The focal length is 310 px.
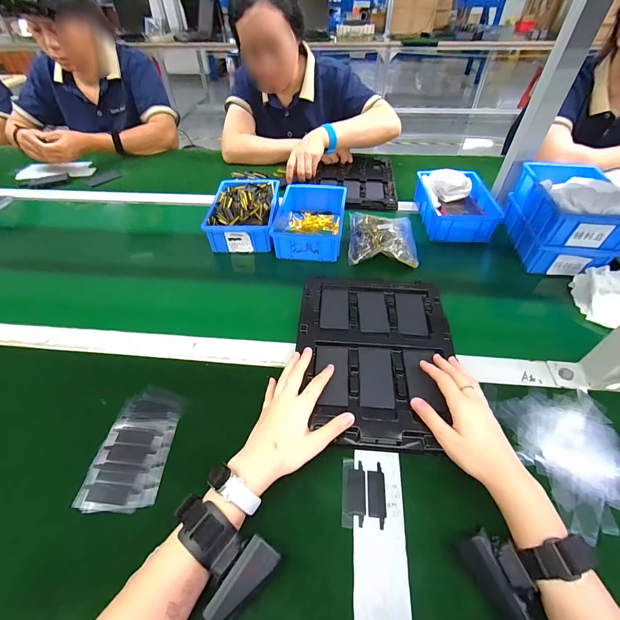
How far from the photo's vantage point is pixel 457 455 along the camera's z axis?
1.079 ft

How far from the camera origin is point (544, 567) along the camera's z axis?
0.859 feet

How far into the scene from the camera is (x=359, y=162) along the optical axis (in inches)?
36.00

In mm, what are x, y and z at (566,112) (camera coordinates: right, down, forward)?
(699, -538, 854)

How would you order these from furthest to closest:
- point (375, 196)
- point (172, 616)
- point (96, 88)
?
point (96, 88), point (375, 196), point (172, 616)

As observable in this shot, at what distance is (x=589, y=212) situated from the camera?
0.500 meters

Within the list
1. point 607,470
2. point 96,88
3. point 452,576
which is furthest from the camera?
point 96,88

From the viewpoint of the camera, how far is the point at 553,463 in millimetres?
364

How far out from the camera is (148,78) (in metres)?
1.007

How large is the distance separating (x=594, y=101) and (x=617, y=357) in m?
0.883

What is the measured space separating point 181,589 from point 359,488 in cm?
18.7

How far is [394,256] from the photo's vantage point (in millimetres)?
587

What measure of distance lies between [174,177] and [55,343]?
62.3 centimetres

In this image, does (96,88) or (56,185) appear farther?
(96,88)

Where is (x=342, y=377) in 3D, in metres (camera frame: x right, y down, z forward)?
(0.043, 0.089, 0.415)

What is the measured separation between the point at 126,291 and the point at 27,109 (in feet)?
2.310

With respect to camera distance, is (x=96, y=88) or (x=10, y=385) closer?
(x=10, y=385)

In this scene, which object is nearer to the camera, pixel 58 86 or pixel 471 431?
pixel 471 431

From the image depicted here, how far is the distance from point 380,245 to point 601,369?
368 mm

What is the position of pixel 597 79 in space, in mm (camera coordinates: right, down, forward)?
(773, -619, 844)

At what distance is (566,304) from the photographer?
55.6 cm

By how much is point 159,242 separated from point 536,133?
4.292 feet

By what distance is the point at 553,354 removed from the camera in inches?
24.20
